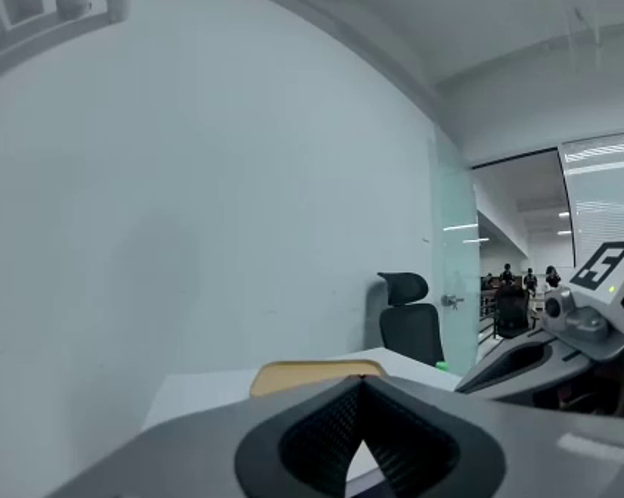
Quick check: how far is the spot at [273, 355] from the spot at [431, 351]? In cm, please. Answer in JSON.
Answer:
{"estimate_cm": 76.9}
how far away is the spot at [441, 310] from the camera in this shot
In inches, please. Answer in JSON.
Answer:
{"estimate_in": 49.8}
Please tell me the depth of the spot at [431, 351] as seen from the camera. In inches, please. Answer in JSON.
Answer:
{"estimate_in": 36.8}
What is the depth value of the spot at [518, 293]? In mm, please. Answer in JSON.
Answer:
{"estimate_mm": 2145}
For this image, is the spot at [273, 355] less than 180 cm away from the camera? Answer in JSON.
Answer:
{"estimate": true}
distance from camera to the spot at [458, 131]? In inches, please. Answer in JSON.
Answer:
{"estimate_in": 76.4}
